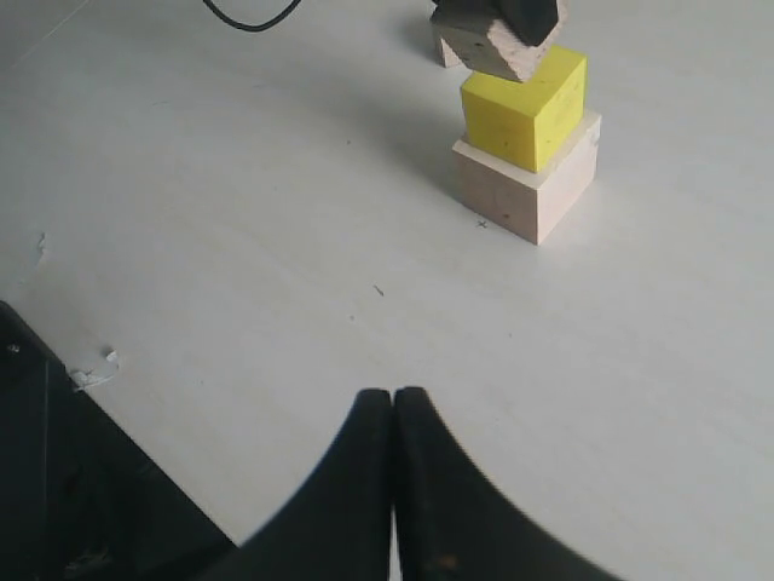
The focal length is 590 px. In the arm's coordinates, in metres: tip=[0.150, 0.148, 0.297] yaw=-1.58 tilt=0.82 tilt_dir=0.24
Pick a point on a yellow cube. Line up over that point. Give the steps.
Yellow cube: at (520, 121)
Going straight down, the gripper lands at: (498, 514)
Gap right in the image ~ 0.038 m
Gap up in the image ~ 0.233 m
Image right, in the arm's axes = (cos(yaw), sin(yaw)) = (cos(-1.58), sin(-1.58)) = (-0.009, -1.000)
Image up, in the arm's axes = (-sin(yaw), cos(yaw)) = (1.000, -0.009)
Move = gap right * image right + gap up * image up = 0.038 * (-0.009, -1.000) + 0.233 * (1.000, -0.009) = (0.233, -0.040) m
New position = tip + move = (0.150, 0.148) + (0.233, -0.040) = (0.383, 0.108) m
Length of the move = sqrt(0.233**2 + (-0.040)**2) = 0.236 m
Lined up before moving (within 0.02 m)? 0.236 >= 0.02, so no
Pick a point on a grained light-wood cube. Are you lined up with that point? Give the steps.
Grained light-wood cube: at (527, 202)
Going straight down, the gripper lands at: (498, 514)
Gap right in the image ~ 0.040 m
Gap up in the image ~ 0.213 m
Image right, in the arm's axes = (cos(yaw), sin(yaw)) = (cos(-1.58), sin(-1.58)) = (-0.009, -1.000)
Image up, in the arm's axes = (-sin(yaw), cos(yaw)) = (1.000, -0.009)
Move = gap right * image right + gap up * image up = 0.040 * (-0.009, -1.000) + 0.213 * (1.000, -0.009) = (0.213, -0.042) m
New position = tip + move = (0.150, 0.148) + (0.213, -0.042) = (0.363, 0.106) m
Length of the move = sqrt(0.213**2 + (-0.042)**2) = 0.217 m
Lined up (within 0.02 m)? 0.217 >= 0.02, so no
